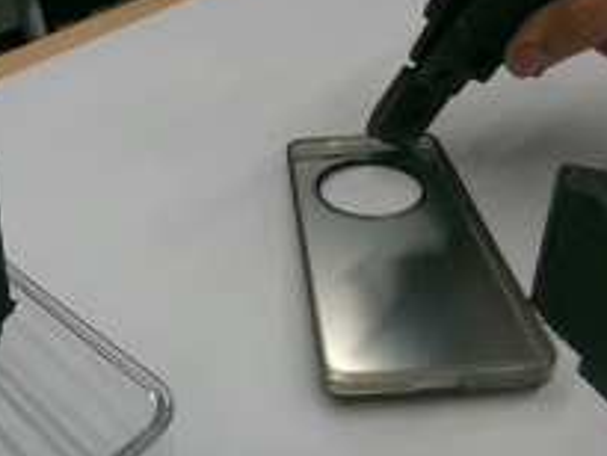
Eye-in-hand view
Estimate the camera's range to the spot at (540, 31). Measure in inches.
10.5 inches
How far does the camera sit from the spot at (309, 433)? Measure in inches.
8.5 inches
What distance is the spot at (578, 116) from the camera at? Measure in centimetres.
38.2 centimetres
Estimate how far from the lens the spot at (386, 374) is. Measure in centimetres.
22.9 centimetres
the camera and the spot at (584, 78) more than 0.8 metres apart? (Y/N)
N
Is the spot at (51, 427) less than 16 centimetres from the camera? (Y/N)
N
